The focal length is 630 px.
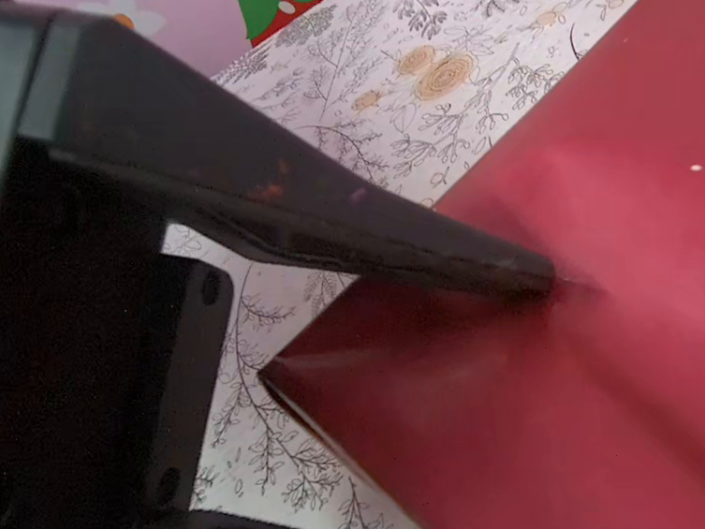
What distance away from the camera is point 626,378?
0.091 meters

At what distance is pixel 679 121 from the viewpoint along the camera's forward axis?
11.7 centimetres

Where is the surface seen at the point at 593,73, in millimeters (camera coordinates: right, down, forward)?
(59, -44, 145)

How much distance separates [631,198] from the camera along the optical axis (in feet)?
0.367

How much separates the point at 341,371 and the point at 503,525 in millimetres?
55

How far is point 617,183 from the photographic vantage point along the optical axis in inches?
4.56

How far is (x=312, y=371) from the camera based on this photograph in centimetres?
13.7

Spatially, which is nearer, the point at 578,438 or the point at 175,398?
the point at 578,438

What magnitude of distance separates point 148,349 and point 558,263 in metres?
0.083

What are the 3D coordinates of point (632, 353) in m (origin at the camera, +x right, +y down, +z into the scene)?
(0.045, 0.013, 0.093)

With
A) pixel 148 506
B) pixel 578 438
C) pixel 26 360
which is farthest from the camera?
pixel 148 506

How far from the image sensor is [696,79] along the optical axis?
0.400 feet

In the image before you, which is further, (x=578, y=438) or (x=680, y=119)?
(x=680, y=119)

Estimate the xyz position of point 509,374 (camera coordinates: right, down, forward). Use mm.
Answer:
(27, 18, 104)

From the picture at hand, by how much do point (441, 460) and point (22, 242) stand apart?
0.067 meters

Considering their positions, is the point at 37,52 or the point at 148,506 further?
the point at 148,506

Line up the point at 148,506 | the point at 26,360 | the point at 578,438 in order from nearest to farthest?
the point at 578,438 < the point at 26,360 < the point at 148,506

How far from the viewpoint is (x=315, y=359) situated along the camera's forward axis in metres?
0.138

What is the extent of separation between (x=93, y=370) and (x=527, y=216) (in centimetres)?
8.4

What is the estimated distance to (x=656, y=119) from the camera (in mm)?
121

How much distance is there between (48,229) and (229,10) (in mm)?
572

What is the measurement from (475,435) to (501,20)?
1.074 ft

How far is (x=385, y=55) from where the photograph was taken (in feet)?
1.412
